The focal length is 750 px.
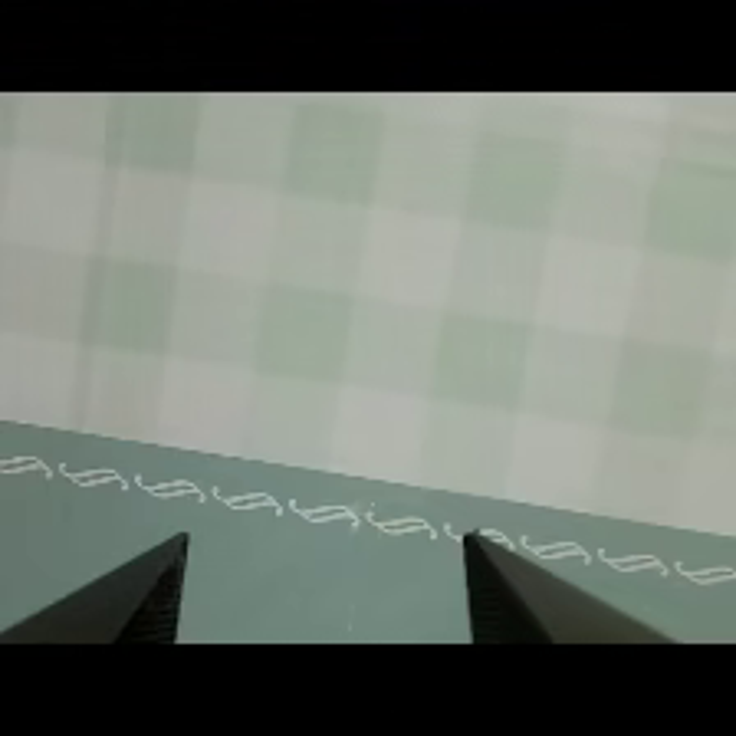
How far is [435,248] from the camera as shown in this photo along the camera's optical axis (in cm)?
34.3

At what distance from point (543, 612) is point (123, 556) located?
0.254 metres

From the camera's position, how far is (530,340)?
34.6 cm

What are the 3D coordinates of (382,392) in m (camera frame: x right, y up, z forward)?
(0.029, 0.008, 0.349)

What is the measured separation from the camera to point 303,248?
34.3cm

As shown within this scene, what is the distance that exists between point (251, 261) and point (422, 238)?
0.258 ft

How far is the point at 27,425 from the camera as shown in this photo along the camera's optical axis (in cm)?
35.4

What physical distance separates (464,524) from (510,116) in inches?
7.33

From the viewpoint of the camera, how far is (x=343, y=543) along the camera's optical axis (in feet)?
1.169

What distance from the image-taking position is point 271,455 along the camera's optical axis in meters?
0.353

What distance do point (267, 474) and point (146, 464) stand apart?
5.7cm

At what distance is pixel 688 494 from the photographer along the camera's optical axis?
351 mm

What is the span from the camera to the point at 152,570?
0.167 m

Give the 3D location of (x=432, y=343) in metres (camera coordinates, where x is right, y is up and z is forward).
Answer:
(0.052, 0.030, 0.347)

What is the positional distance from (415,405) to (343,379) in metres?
0.036

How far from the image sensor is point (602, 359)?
0.346 meters

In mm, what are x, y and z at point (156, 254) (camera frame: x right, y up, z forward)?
(-75, 71, 345)

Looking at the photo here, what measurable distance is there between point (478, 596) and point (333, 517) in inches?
6.88
